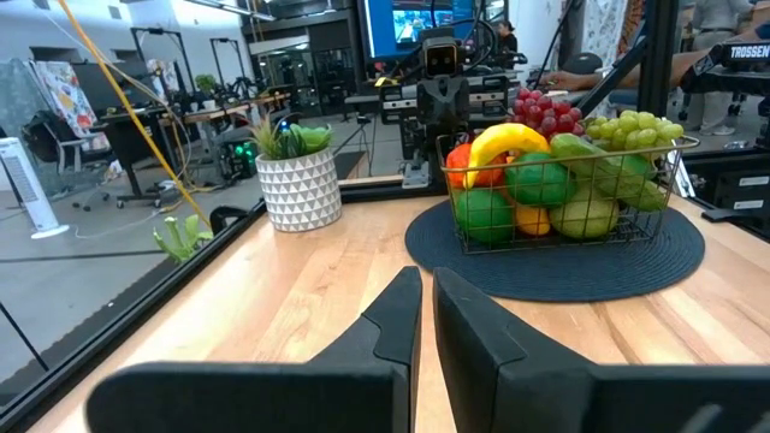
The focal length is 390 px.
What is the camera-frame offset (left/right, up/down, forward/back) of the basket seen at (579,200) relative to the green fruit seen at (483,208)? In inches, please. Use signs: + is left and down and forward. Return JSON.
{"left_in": -4.4, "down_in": -0.4, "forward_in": -0.5}

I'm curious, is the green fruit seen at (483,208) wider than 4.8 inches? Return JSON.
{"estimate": false}

